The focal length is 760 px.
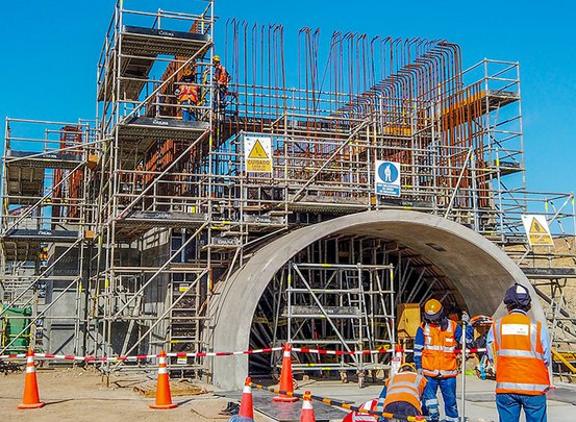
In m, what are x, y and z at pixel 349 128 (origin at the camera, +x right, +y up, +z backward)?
(1.81, 2.43, -22.38)

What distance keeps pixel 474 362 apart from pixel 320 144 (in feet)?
25.8

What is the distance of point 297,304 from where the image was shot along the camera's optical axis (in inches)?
776

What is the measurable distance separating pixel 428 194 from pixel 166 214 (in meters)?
7.16

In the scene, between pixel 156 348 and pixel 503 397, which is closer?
pixel 503 397

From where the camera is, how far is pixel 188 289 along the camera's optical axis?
17.8 meters

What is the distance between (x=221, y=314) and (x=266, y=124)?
24.5ft

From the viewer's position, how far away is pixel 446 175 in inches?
853

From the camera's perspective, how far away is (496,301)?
64.6ft

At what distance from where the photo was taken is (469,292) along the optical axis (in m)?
20.6

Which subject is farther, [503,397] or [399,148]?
[399,148]

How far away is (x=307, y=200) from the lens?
1920 centimetres

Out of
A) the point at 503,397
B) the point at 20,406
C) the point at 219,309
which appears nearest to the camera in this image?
the point at 503,397

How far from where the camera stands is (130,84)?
23.3 metres

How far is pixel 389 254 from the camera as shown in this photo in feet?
72.7

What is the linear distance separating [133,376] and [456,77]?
13458mm

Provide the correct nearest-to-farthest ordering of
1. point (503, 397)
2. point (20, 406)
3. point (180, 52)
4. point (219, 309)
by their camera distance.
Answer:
1. point (503, 397)
2. point (20, 406)
3. point (219, 309)
4. point (180, 52)

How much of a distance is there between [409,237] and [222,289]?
199 inches

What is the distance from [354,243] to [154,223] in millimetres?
5967

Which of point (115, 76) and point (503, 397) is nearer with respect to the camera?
point (503, 397)

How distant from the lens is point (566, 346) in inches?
897

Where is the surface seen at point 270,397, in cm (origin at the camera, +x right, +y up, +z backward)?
(-32, -343, -1410)

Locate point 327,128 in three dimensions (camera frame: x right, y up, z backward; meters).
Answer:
(1.22, 2.55, -23.46)
